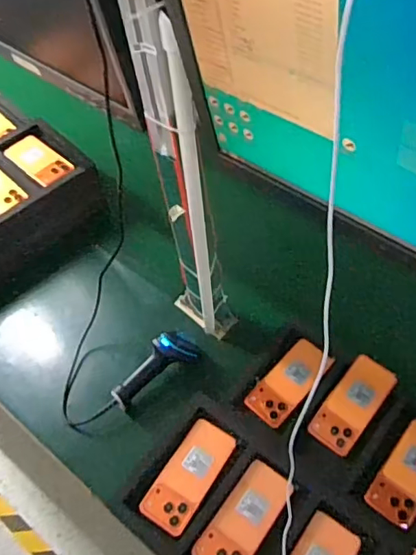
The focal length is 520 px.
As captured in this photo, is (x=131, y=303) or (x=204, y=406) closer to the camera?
(x=204, y=406)

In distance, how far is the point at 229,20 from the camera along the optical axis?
0.426m

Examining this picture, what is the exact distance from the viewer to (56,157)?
112.1 cm

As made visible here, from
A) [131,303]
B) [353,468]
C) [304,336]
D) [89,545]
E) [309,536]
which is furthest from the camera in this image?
[89,545]

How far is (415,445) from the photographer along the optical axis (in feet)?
2.599

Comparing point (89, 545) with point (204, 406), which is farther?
point (89, 545)

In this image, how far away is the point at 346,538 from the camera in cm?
70.6

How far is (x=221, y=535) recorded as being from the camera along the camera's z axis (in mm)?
739

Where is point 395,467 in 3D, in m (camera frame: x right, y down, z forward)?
(0.290, 0.293, 0.779)

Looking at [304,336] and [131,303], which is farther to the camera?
[131,303]

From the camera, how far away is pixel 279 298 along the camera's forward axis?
95.8cm

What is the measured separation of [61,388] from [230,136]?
619 millimetres

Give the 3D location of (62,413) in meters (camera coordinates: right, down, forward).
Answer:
(-0.259, 0.243, 0.945)

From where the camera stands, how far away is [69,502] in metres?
1.548

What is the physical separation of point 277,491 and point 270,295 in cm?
34.8

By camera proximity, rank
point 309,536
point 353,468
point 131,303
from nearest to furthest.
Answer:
point 309,536, point 353,468, point 131,303

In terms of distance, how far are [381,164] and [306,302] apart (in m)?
0.518

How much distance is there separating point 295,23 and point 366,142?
0.112 metres

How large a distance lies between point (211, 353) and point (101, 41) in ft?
1.833

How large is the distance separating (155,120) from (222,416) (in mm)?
485

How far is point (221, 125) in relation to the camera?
1.835 feet

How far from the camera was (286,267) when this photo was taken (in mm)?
941

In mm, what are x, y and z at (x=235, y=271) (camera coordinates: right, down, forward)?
(54, -12, 979)
